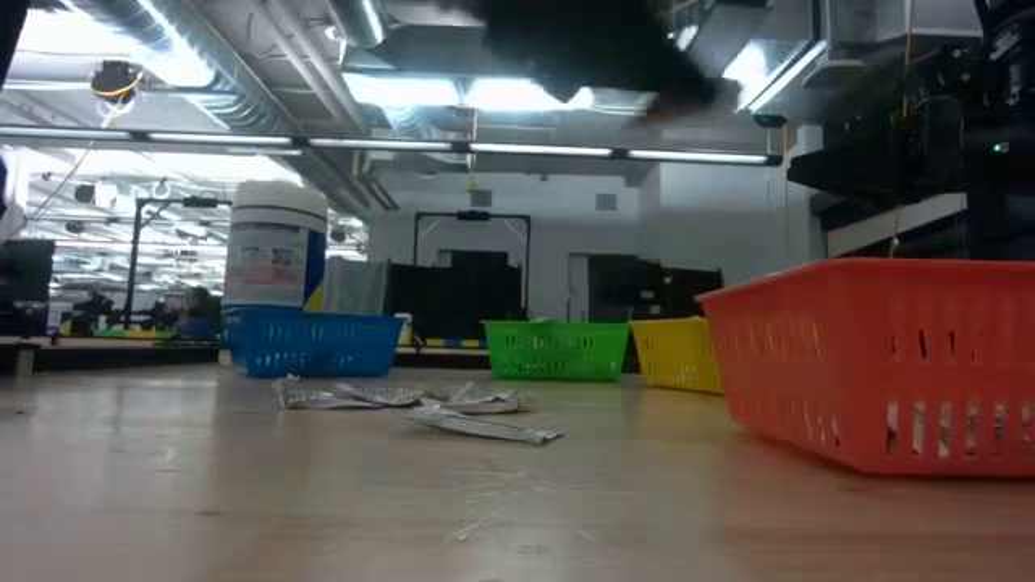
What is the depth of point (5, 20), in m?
0.37
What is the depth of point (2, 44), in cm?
37.3
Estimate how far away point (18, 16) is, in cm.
37.6
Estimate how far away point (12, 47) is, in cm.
37.8
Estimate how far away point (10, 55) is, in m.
0.38
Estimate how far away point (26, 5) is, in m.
0.38
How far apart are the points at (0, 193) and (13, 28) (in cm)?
11.8
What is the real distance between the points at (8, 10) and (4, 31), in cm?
1.5
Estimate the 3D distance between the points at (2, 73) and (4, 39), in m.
0.02
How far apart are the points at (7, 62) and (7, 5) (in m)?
0.04
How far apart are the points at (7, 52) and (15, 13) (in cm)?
2.8
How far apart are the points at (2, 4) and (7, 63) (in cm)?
3.9
